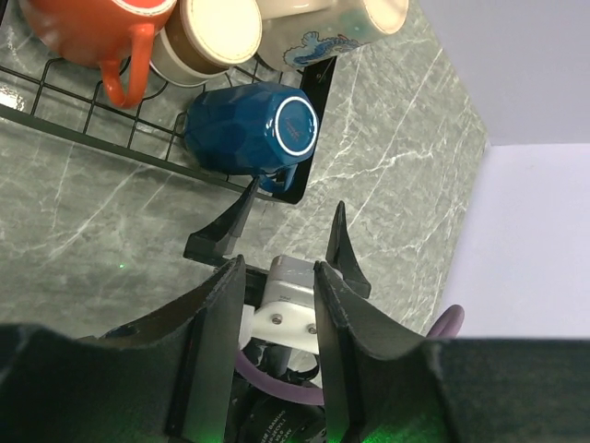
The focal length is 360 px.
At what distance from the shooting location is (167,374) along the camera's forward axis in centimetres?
6.2

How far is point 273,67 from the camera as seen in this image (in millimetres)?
406

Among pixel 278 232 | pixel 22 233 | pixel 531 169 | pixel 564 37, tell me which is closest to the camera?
pixel 22 233

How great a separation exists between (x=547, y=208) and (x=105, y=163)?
0.93 m

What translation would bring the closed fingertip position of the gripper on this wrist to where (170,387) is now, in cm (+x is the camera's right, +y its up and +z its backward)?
(-1.6, -1.1, 8.6)

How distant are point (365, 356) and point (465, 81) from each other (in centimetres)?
89.2

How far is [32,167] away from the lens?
0.945 ft

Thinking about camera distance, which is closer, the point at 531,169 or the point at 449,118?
the point at 449,118

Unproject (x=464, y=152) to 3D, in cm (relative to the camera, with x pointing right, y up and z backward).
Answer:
(40.2, 16.7, -84.5)

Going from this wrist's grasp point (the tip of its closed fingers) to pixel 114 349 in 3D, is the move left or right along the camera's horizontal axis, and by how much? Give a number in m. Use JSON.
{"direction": "left", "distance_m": 0.016}

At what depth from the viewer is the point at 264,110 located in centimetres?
27.7

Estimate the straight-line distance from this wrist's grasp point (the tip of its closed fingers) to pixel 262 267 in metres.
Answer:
0.32

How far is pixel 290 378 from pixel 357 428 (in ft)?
0.83

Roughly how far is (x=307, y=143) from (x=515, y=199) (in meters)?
0.80

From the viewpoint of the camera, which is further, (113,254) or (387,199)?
(387,199)

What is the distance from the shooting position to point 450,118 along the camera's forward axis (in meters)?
0.77

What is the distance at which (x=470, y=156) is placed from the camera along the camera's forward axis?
873mm

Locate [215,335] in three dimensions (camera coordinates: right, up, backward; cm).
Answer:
(-2.1, -3.0, -9.7)

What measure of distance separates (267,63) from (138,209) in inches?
8.31

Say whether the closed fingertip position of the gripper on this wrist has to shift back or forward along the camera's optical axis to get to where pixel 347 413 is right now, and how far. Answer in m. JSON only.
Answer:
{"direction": "back", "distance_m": 0.084}

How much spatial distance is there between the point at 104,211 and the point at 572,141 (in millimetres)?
999

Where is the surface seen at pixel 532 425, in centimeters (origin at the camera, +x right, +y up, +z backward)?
(2.0, -1.7, -2.9)

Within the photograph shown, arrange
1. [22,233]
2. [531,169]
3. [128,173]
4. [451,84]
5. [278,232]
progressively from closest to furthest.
[22,233] → [128,173] → [278,232] → [451,84] → [531,169]

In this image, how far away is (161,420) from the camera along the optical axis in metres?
0.07

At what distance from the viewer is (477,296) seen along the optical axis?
0.88 metres

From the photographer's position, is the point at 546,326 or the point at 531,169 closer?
the point at 546,326

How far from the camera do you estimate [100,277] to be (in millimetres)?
334
